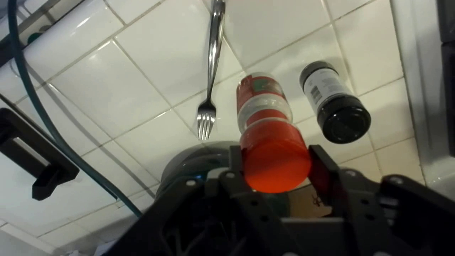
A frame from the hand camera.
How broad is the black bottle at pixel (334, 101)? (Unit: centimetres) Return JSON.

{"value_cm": 4.0}

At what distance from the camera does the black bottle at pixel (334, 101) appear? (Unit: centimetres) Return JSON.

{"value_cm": 24.5}

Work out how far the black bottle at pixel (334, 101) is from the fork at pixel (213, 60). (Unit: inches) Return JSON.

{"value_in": 5.6}

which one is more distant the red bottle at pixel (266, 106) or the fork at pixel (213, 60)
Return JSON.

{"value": "fork"}

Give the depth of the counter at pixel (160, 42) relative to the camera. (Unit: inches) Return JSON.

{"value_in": 11.8}

